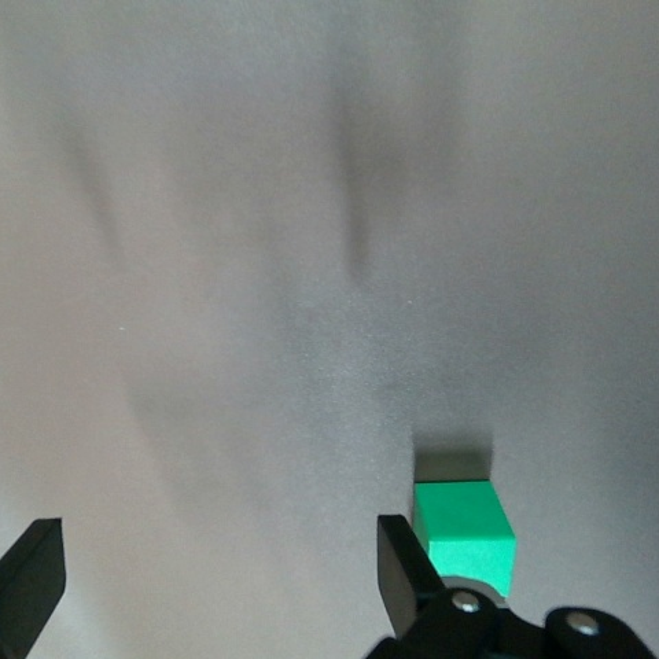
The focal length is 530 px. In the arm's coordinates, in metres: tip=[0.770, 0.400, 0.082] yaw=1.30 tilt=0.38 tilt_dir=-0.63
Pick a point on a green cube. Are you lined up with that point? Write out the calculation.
Green cube: at (461, 525)
Going straight down, the gripper lands at: (253, 388)
Gap right in the image ≈ 0.090 m
Gap up in the image ≈ -0.044 m
Image right, in the arm's axes = (cos(yaw), sin(yaw)) = (cos(1.30), sin(1.30)) = (0.267, 0.964)
Image up, in the arm's axes = (-sin(yaw), cos(yaw)) = (-0.964, 0.267)
Move = gap right × image right + gap up × image up = 0.090 × (0.267, 0.964) + (-0.044) × (-0.964, 0.267) = (0.066, 0.075) m
Goal = tip + move = (0.770, 0.400) + (0.066, 0.075) = (0.836, 0.475) m
Distance to move = √(0.066² + 0.075²) = 0.100 m
Lined up (within 0.02 m)? 0.100 ≥ 0.02, so no
